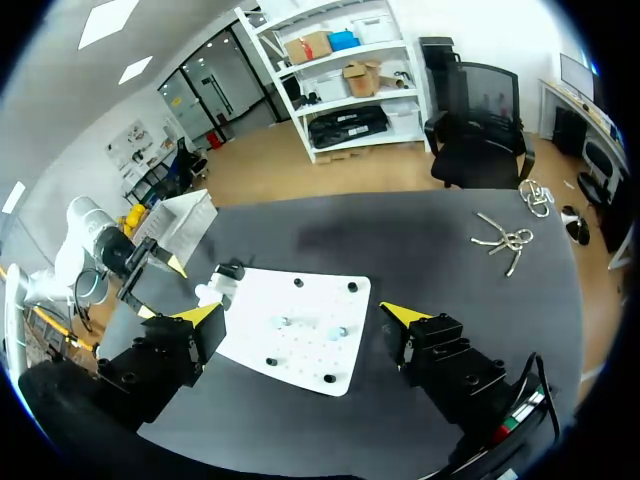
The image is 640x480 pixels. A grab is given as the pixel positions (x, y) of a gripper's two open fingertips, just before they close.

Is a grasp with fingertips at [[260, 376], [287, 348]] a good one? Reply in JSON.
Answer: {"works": true}

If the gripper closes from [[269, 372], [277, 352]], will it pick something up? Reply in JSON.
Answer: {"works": true}

